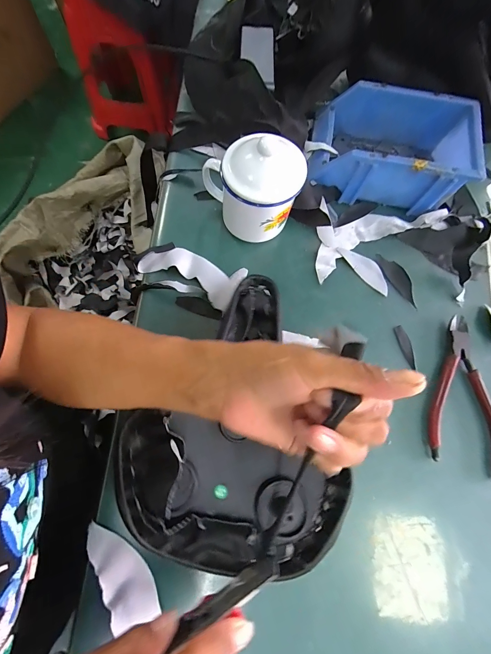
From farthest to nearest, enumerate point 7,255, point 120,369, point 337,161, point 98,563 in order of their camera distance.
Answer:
1. point 7,255
2. point 337,161
3. point 98,563
4. point 120,369

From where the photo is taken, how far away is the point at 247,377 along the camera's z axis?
0.634 feet

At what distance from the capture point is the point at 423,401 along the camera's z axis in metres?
0.344

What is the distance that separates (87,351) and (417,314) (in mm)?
346

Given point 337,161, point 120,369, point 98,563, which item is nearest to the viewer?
point 120,369

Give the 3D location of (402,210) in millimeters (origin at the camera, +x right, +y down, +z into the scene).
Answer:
(201, -155, 410)

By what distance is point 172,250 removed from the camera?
0.355 meters

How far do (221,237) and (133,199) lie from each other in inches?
19.47

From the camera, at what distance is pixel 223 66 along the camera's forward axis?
0.382 metres

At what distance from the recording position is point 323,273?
0.367m

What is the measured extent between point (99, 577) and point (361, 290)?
14.84 inches

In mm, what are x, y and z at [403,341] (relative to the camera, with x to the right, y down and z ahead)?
(173, 13, 359)

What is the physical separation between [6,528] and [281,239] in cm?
35.3

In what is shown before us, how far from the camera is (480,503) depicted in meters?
0.331

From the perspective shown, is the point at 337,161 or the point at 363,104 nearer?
the point at 337,161

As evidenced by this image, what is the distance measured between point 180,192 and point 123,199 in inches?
20.27

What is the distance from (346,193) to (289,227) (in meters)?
0.083

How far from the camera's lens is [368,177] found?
14.05 inches

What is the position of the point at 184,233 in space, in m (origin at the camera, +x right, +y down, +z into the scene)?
(-0.077, -0.118, 0.373)

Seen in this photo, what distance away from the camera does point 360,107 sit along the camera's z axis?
0.393 m

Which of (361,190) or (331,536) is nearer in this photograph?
(331,536)

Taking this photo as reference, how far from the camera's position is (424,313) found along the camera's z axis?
0.368m

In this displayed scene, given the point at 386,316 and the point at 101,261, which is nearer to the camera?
the point at 386,316
